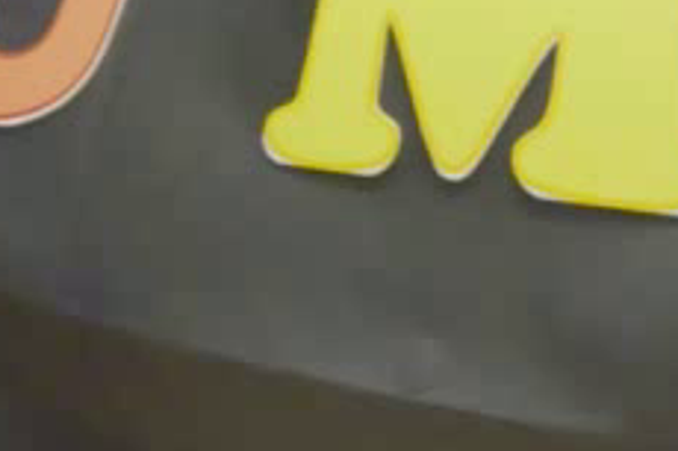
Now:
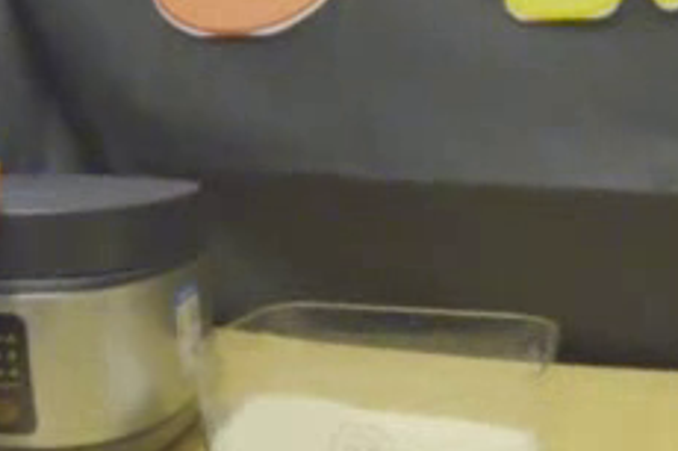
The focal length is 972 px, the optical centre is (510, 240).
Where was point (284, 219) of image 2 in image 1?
out of view
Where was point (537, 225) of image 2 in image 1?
[250, 409]
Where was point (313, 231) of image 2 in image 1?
[13, 367]
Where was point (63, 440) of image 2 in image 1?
out of view
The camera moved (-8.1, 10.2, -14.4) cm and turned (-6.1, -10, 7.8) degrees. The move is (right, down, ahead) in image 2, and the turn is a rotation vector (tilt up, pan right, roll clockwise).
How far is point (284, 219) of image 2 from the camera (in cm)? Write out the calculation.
Same point in image 1: out of view, so can't triangulate
Estimated depth ≈ 101.2 cm
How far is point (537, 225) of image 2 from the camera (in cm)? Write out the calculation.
Same point in image 1: (250, 409)
Lens distortion: too large to triangulate
Estimated depth ≈ 90.1 cm
